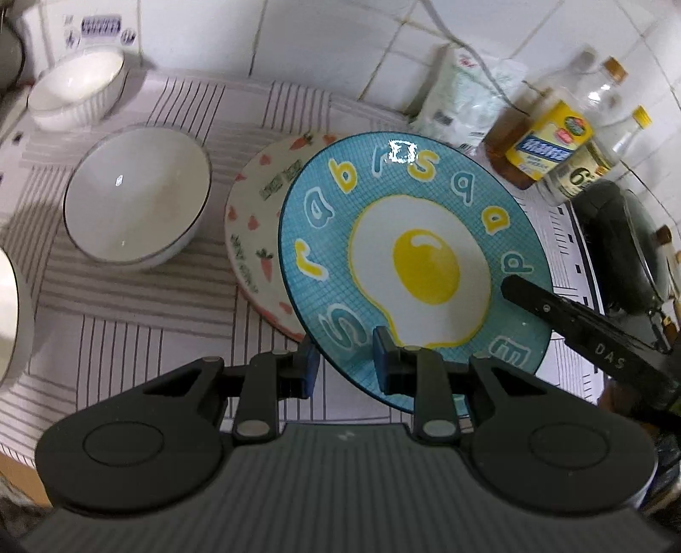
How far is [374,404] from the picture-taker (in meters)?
0.24

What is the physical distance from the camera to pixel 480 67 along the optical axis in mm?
296

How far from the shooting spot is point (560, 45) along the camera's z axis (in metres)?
0.26

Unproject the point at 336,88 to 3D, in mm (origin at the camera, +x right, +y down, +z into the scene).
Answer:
(-5, -222, 366)

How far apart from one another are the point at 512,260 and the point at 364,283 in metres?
0.11

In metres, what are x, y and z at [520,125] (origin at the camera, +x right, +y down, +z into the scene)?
(0.262, -0.203, 0.387)

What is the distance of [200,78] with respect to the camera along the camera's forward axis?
306 mm

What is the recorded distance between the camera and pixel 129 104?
0.26m

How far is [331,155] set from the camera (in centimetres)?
19.0

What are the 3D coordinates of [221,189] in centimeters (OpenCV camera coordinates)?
(-10.6, -6.6, 26.8)

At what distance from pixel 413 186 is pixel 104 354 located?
0.26 meters

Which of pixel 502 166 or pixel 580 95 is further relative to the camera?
pixel 502 166

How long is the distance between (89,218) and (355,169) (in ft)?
0.65

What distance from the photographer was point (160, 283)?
22.1 cm

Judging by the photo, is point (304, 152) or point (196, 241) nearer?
point (196, 241)

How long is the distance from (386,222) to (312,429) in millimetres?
159

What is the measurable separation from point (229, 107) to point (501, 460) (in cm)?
36.2

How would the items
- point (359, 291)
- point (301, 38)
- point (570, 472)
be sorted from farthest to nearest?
point (301, 38)
point (359, 291)
point (570, 472)

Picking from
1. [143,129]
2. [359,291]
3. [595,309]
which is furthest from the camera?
[595,309]

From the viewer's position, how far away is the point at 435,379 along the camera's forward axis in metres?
0.08

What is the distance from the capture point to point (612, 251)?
0.43 meters

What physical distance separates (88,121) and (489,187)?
36.8cm

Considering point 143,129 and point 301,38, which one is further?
point 301,38
